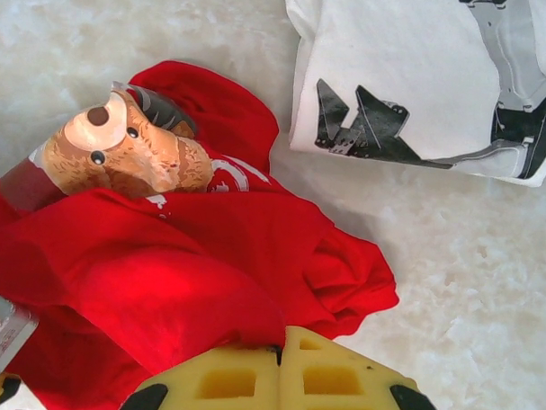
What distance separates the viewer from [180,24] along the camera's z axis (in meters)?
0.36

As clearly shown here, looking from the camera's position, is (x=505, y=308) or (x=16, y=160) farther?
(x=505, y=308)

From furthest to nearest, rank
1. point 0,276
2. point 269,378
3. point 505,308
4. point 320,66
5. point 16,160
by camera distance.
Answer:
point 505,308
point 16,160
point 320,66
point 0,276
point 269,378

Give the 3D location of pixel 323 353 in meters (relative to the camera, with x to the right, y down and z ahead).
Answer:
(0.011, 0.032, 0.074)

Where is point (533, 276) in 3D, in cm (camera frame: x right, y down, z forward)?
(27.7, 7.6, 36.6)

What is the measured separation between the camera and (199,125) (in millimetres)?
325

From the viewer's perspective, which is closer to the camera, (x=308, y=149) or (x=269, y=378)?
(x=269, y=378)

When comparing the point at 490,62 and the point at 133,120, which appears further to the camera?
the point at 490,62

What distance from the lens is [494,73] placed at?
0.29 metres

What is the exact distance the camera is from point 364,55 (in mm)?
291

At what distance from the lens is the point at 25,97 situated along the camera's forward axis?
0.34 metres

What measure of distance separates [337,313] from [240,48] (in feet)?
0.92

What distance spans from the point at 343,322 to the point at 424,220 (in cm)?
13.9

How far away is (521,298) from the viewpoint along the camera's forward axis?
361 millimetres

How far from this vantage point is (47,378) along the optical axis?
285 mm

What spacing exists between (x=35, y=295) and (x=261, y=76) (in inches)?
10.76

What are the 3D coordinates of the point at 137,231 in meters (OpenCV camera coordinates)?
(-0.084, 0.016, 0.220)

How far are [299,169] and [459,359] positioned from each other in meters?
0.25

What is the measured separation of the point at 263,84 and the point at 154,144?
17.3 cm

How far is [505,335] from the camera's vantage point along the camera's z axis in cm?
35.3

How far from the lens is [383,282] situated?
31.2cm

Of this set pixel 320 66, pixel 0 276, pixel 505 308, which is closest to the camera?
pixel 0 276

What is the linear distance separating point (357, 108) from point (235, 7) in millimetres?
186
